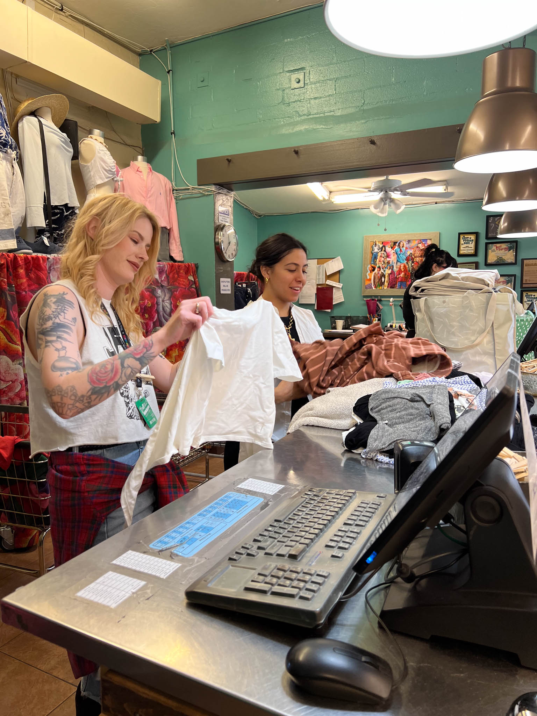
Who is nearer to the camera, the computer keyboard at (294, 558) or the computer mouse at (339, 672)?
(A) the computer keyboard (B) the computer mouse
B
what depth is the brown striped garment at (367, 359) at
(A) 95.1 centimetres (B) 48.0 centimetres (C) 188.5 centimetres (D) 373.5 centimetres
C
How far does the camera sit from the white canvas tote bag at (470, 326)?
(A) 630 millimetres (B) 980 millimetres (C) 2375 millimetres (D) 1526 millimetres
C
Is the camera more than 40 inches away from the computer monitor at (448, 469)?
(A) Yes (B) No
B
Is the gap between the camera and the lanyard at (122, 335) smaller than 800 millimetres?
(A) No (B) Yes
A
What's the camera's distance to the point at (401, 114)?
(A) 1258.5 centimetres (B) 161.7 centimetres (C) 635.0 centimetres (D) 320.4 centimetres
D
